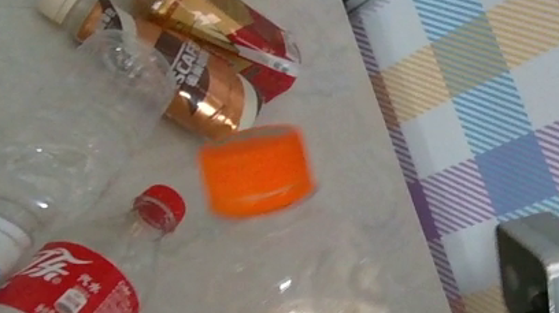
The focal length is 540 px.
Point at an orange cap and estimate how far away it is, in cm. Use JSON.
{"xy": [256, 171], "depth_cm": 14.4}
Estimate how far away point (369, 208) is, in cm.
62.1
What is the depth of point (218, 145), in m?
0.147
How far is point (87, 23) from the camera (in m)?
0.365
